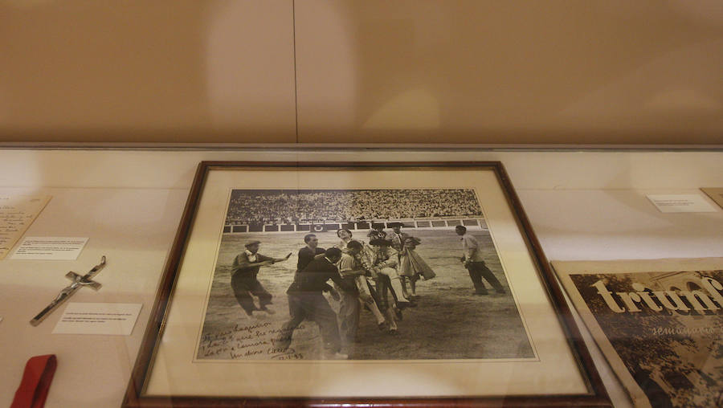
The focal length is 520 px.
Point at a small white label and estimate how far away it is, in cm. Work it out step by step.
Pixel: (98, 318)
Edge pixels: (55, 324), (137, 316)
Size in the image = sqrt((137 - 55)^2 + (324 - 316)^2) = 82 px
Actual size ≈ 9.0 cm
Depth = focal length * actual size / size in the image = 520 * 9.0 / 82 = 57.1 cm
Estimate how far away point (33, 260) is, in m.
0.634
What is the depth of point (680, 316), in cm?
60.0
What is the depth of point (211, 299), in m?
0.580
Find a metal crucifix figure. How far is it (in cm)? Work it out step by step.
Pixel: (71, 289)
Edge pixels: (30, 323), (104, 262)
Size in the image = sqrt((104 - 30)^2 + (323 - 262)^2) = 96 px
Actual size ≈ 11.0 cm
Depth = focal length * actual size / size in the image = 520 * 11.0 / 96 = 59.6 cm
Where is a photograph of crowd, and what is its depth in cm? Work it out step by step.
Pixel: (359, 280)
Edge pixels: (214, 278), (508, 285)
Size in the image = sqrt((508 - 214)^2 + (285 - 278)^2) = 294 px
Actual size ≈ 33.9 cm
Depth = focal length * actual size / size in the image = 520 * 33.9 / 294 = 60.0 cm
